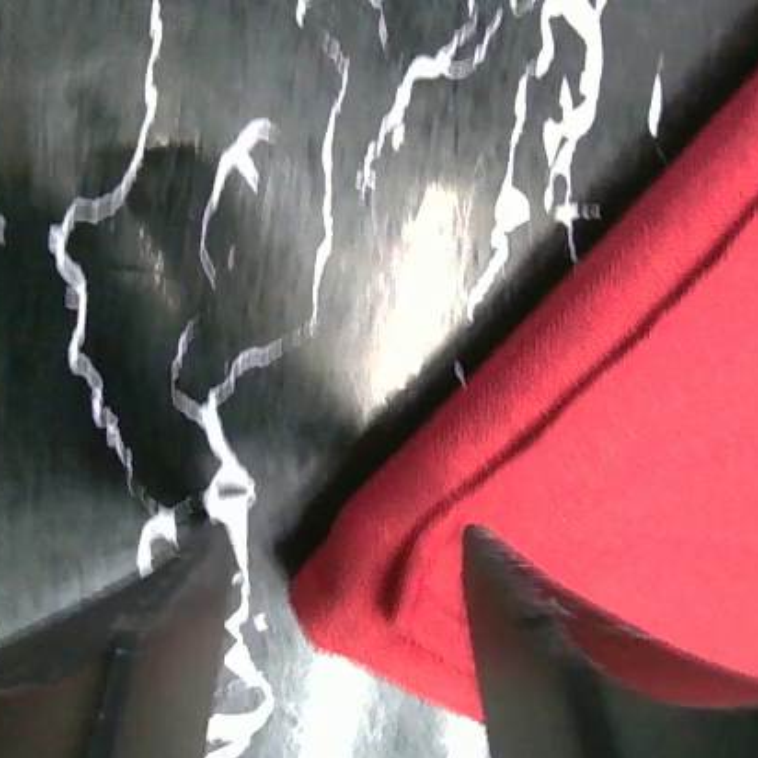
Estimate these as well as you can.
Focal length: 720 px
how much to nudge the hand left or right for the red cloth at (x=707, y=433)
(A) right 9.4 centimeters (B) left 9.4 centimeters
A
What's the remaining forward stroke to the red cloth?
(A) 2.0 centimeters (B) 4.4 centimeters
B
